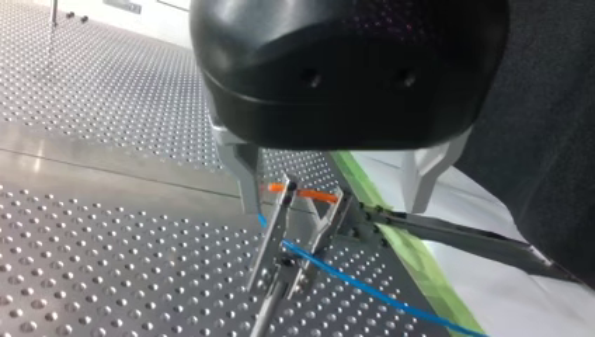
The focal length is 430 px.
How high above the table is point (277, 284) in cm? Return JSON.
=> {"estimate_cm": 11.1}
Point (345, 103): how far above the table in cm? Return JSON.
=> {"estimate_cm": 22.2}
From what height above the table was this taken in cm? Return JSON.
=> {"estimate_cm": 23.9}
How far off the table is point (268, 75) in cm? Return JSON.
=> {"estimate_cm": 22.3}
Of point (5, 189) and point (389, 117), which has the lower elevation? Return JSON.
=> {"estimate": "point (5, 189)"}
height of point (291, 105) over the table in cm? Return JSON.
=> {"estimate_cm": 21.9}
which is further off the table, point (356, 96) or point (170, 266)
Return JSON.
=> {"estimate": "point (356, 96)"}
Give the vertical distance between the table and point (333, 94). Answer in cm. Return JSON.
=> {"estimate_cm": 22.4}
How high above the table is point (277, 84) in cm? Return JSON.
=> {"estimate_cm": 22.2}
